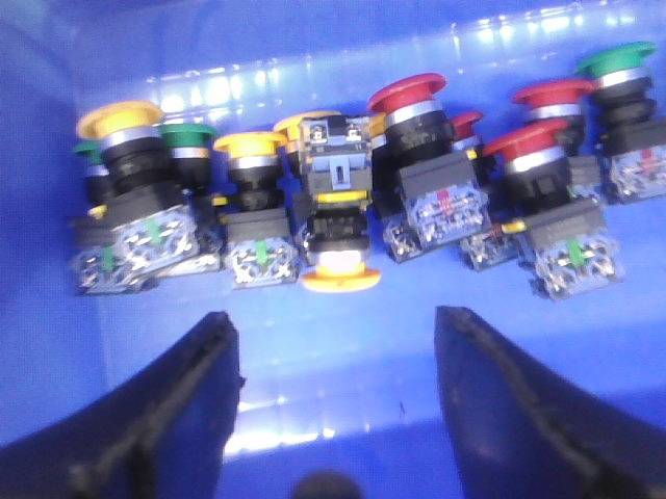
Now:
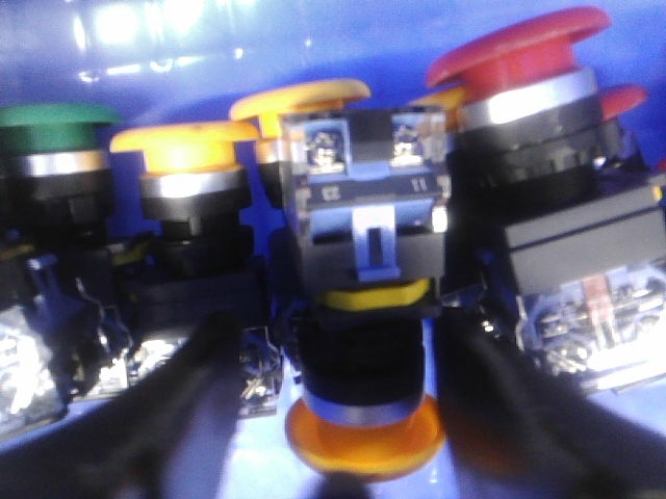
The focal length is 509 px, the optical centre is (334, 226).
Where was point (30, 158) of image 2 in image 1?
[175, 149]
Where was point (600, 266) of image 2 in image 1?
[445, 185]
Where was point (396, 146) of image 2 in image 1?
[349, 131]
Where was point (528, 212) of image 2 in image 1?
[411, 163]
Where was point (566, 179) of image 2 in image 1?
[427, 148]
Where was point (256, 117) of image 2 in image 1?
[286, 129]
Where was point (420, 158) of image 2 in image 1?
[360, 136]
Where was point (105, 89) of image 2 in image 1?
[205, 122]
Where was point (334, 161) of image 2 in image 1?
[322, 138]
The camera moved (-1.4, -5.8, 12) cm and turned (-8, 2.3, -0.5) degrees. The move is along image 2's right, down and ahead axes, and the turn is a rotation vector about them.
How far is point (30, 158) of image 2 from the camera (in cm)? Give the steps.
Same point in image 1: (175, 149)
Lens distortion: small
With the camera's turn undone = (175, 149) rotated by (8, -2.3, 0.5) degrees = (148, 71)
Shift in x = 148 - 30 = 118 px
Pixels from centre = 148 - 334 = -186 px
Depth = (focal length * move right - pixels from centre * move ahead) / shift = (509 * (-1.4) - (-186) * 12) / 118 = (-712.6 - (-2232)) / 118 = 1519.4 / 118 = 12.9 cm
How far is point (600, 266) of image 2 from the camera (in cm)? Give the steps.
Same point in image 1: (445, 185)
Lens distortion: small
With the camera's turn undone = (445, 185) rotated by (8, -2.3, 0.5) degrees = (427, 114)
Shift in x = 427 - 600 = -173 px
Pixels from centre = 427 - 334 = 93 px
Depth = (focal length * move right - pixels from centre * move ahead) / shift = (509 * (-1.4) - 93 * 12) / (-173) = (-712.6 - 1116) / (-173) = -1828.6 / (-173) = 10.6 cm
